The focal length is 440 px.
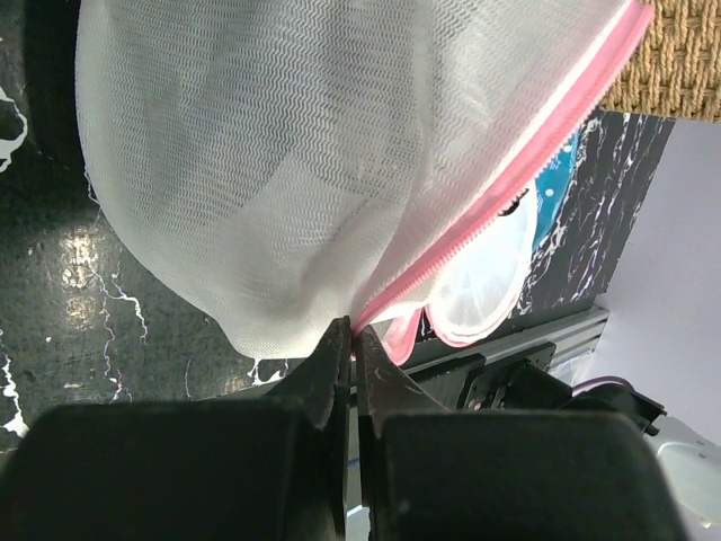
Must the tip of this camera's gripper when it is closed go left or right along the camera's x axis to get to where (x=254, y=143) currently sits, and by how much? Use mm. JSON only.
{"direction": "left", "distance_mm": 26}

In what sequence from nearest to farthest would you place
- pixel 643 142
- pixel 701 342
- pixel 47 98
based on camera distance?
pixel 47 98 → pixel 643 142 → pixel 701 342

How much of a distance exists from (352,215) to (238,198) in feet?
0.105

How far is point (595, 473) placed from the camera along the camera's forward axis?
0.032 metres

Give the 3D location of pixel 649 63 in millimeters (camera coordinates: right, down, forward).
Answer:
(230, -169, 348)

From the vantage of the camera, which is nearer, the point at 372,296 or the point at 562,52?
the point at 562,52

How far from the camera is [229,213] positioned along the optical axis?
0.121 meters

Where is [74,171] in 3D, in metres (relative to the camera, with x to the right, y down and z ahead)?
(-0.109, -0.039, 0.165)

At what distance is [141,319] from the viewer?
0.203 m

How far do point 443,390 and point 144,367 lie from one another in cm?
29.2

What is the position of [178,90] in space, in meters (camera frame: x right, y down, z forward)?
(-0.051, -0.051, 0.122)

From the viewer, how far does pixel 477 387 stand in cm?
46.0

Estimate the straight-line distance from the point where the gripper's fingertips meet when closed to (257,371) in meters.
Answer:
0.135

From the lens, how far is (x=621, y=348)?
71.1cm

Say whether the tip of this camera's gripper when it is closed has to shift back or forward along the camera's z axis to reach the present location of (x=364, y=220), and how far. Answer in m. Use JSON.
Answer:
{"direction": "back", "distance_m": 0.039}

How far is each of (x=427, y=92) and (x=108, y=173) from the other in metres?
0.104

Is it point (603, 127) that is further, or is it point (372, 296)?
point (603, 127)

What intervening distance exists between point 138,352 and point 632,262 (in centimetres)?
71.0

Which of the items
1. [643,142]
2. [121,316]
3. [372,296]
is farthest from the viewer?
[643,142]

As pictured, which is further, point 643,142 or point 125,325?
point 643,142

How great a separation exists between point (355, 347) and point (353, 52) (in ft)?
0.251

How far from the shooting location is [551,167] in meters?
0.376

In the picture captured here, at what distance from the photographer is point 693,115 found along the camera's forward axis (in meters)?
0.370

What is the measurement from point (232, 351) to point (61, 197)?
0.379 feet

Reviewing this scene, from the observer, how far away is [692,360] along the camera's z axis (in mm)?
641

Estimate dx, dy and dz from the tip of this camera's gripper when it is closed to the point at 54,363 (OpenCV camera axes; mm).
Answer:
(-129, 19, 36)

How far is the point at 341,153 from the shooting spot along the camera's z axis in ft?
0.349
